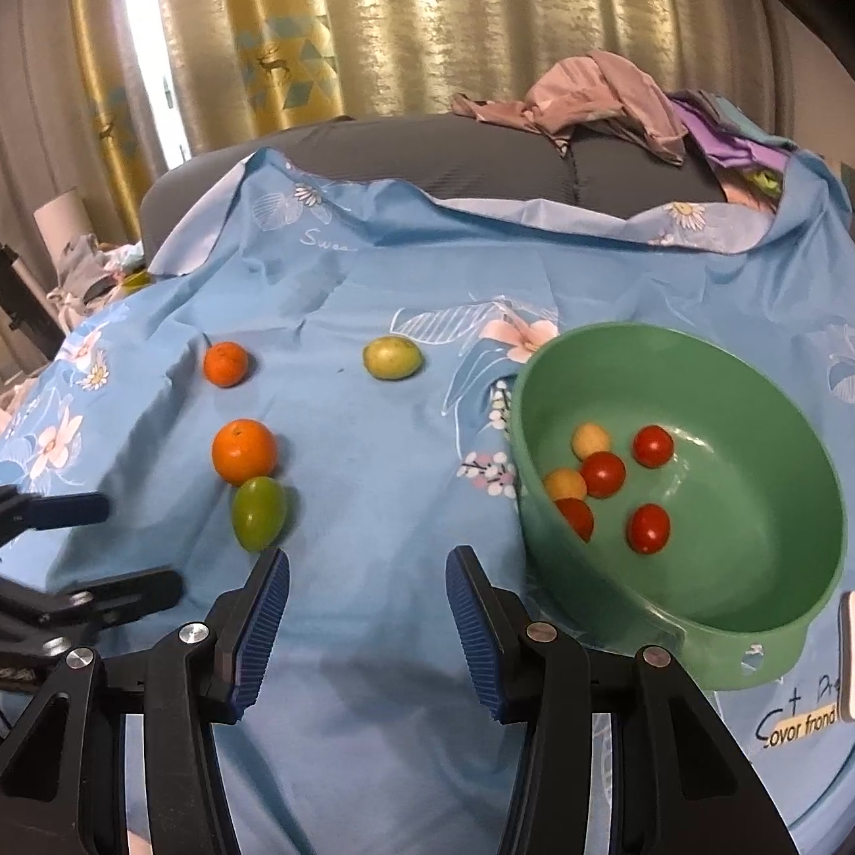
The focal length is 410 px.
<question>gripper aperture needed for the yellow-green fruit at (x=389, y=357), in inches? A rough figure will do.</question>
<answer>Around 2 in</answer>
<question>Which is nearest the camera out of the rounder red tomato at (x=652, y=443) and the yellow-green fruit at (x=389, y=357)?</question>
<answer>The rounder red tomato</answer>
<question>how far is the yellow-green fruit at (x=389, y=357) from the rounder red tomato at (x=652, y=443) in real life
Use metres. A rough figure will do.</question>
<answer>Around 0.20 m</answer>
